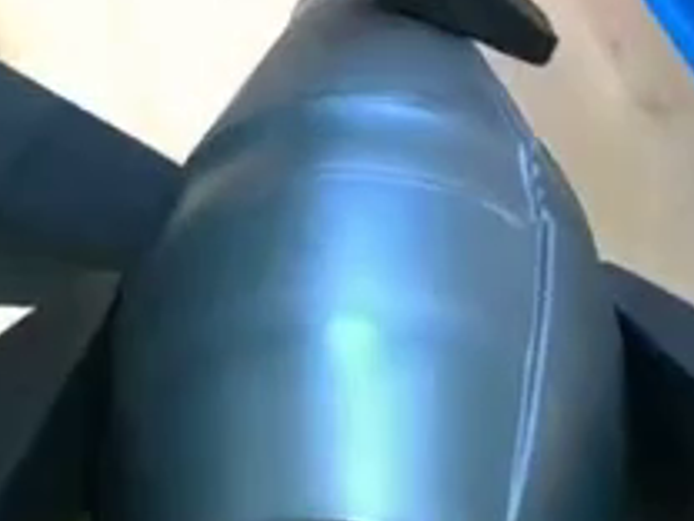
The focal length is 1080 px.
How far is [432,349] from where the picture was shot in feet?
0.252

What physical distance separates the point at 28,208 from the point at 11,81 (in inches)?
1.15

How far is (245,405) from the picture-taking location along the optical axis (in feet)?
0.246

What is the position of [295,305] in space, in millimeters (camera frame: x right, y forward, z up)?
(-4, 78, -3)

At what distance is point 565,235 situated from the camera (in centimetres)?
9.1

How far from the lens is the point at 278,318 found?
0.078m

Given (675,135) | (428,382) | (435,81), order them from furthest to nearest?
1. (675,135)
2. (435,81)
3. (428,382)

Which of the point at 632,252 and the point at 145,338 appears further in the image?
the point at 632,252

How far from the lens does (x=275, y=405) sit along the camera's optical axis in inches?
2.92

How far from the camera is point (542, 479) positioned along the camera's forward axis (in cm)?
7.6

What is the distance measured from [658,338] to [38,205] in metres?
0.080

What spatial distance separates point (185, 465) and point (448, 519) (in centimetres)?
1.8

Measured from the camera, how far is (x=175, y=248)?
0.290 feet

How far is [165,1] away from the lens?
388 millimetres

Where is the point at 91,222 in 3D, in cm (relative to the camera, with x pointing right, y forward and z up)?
(-3.3, 13.7, 0.5)

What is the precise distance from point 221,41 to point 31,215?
25.1cm

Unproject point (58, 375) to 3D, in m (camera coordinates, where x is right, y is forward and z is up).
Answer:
(-0.021, 0.080, -0.008)

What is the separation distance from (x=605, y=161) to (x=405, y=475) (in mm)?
244

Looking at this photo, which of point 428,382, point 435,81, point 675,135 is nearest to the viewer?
point 428,382

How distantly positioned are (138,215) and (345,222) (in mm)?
65

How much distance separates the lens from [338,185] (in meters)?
0.086

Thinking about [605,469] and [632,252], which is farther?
[632,252]

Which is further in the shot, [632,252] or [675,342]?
[632,252]
